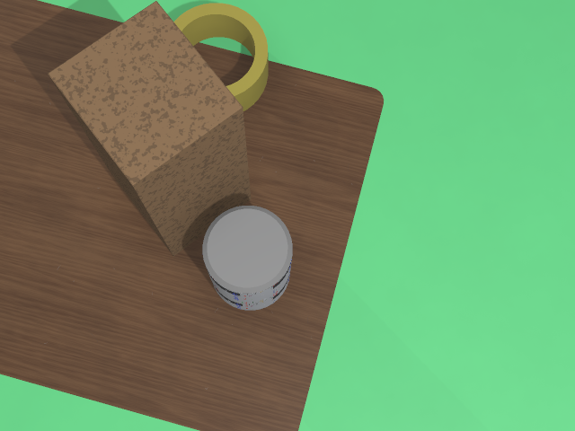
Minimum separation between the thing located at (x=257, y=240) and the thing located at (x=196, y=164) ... 0.8 inches
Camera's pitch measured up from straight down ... 14°
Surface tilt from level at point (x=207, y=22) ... 90°
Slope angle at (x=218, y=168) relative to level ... 90°
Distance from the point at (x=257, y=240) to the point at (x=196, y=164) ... 4.0 inches
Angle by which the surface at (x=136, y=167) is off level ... 0°
